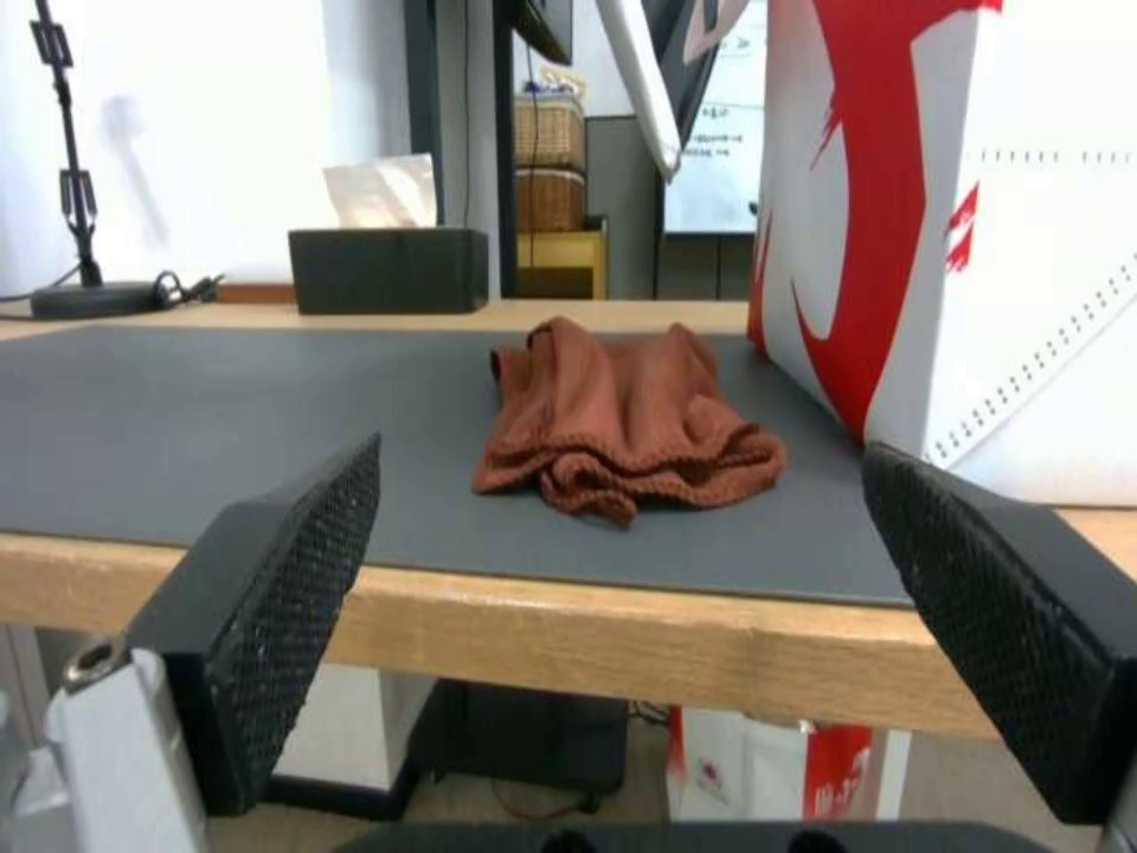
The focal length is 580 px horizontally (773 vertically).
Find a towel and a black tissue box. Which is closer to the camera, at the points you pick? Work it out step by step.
Towel: at (617, 424), depth: about 25.2 cm
Black tissue box: at (349, 270), depth: about 72.8 cm
Compare the depths: 25.2 < 72.8
Closer to the camera: towel
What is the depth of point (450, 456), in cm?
28.3
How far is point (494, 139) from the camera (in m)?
1.409
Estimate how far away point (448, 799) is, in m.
1.138
